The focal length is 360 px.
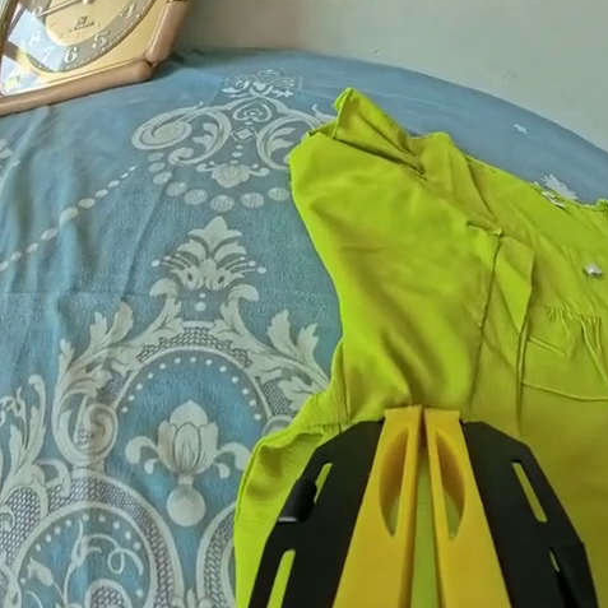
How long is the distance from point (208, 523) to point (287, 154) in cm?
42.2

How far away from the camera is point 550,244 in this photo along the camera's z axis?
0.407m

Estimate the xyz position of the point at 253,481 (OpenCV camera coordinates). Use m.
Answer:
(-0.037, 0.106, 0.209)

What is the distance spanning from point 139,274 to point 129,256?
3.0 cm

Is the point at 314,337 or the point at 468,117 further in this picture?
the point at 468,117

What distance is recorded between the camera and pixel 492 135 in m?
0.598

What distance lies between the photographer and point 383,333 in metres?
0.250

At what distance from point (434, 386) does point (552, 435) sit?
0.426ft

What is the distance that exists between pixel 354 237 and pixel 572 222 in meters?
0.377

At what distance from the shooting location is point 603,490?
0.200 metres

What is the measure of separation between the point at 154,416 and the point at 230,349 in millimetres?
75

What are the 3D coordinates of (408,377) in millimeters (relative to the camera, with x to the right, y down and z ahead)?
(69, 48, 230)

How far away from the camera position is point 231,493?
0.214 metres

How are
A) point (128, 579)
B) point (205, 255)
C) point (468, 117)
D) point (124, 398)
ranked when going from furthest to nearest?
point (468, 117) → point (205, 255) → point (124, 398) → point (128, 579)

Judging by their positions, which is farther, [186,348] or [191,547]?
[186,348]

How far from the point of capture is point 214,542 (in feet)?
0.632

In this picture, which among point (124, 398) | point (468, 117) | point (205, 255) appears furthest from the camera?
point (468, 117)

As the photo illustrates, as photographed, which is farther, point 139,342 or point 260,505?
point 139,342

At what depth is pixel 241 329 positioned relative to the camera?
0.296 m

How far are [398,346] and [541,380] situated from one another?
0.155 m

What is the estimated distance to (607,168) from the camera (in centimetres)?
68.2

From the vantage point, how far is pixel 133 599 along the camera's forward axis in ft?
0.546

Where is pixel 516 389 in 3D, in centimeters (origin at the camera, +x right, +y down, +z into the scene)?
(17.9, 6.5, 26.1)
